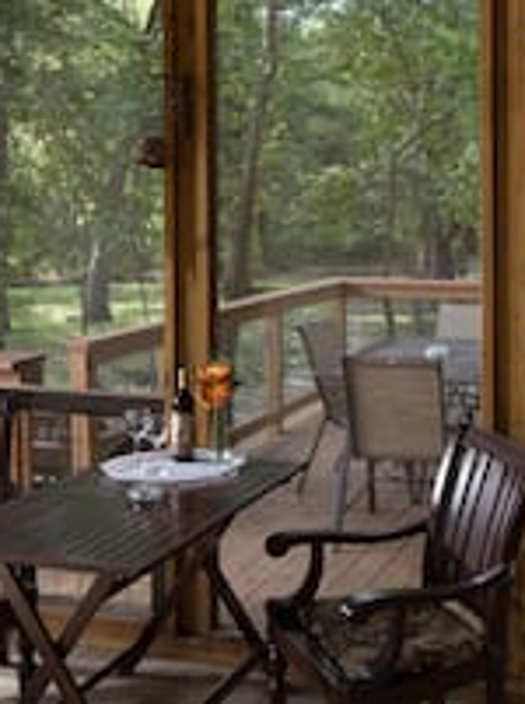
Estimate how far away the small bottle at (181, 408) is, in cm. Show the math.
Edge pixels: (185, 366), (181, 461)
Physical size ≈ 26.1 cm
Apparent size = √((185 − 181)² + (461 − 366)²) = 95 px
Focal length ≈ 1280 px
Depth = focal length × physical size / apparent size = 1280 × 26.1 / 95 = 351.7 cm
